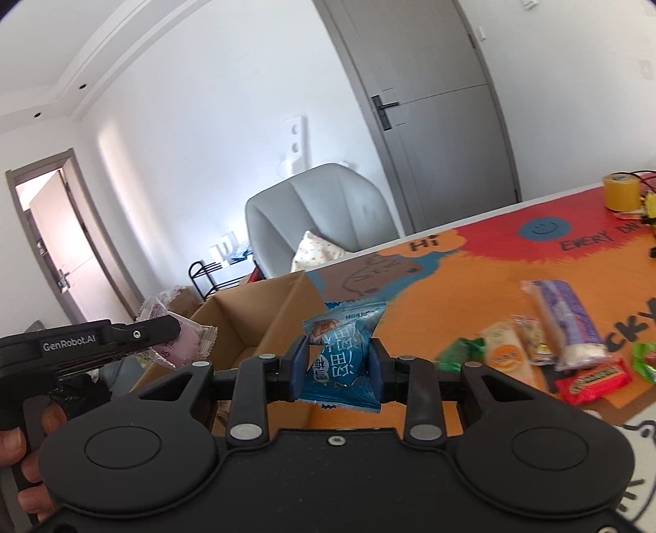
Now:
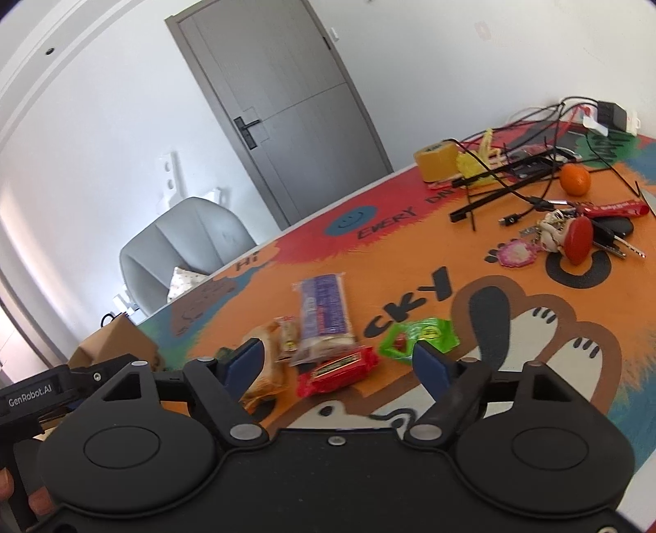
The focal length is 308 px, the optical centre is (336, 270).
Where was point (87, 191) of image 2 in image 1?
[202, 137]
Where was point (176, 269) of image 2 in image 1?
[308, 233]
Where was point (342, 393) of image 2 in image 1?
[597, 402]
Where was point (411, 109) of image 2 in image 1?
[555, 126]
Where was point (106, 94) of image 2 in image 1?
[236, 46]
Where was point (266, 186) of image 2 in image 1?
[393, 171]
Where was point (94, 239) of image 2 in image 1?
[200, 186]
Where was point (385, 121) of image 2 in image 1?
[522, 132]
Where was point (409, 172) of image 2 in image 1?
[585, 194]
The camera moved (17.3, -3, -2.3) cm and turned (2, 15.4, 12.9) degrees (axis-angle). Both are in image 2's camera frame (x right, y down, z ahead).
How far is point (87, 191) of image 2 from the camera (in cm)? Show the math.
In image 1: (202, 137)
Lens distortion: too large to triangulate
Depth by eye ≈ 161.4 cm
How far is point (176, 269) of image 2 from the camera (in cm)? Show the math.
In image 1: (308, 233)
Lens distortion: too large to triangulate
Depth by eye ≈ 93.1 cm
